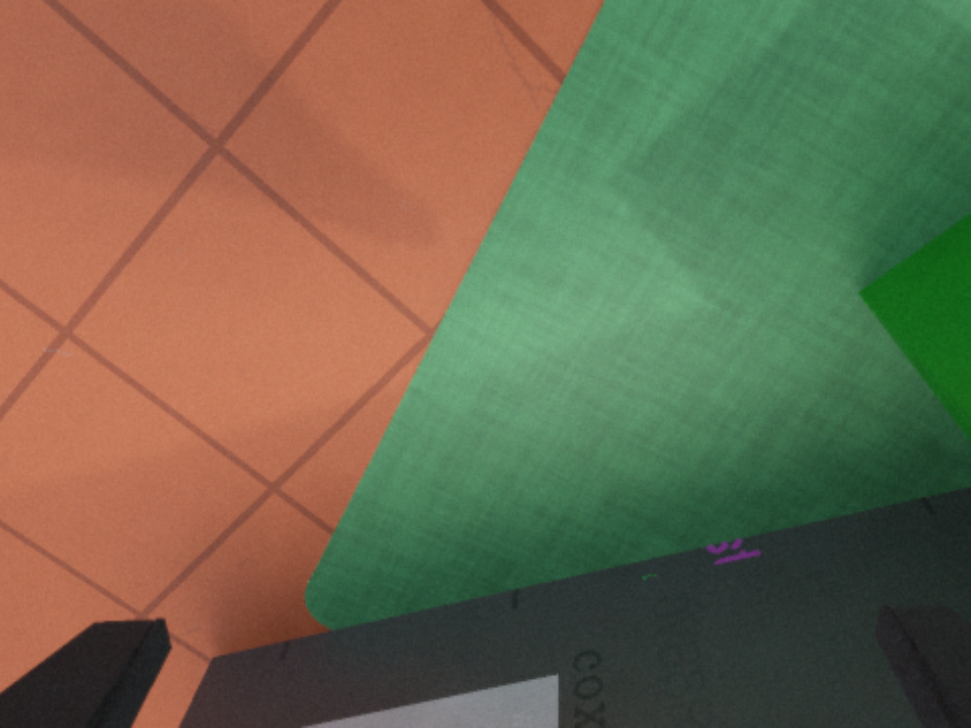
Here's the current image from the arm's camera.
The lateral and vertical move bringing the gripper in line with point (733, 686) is 0.04 m right and 0.04 m down.
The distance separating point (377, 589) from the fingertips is 0.09 m.
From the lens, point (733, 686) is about 0.14 m away.
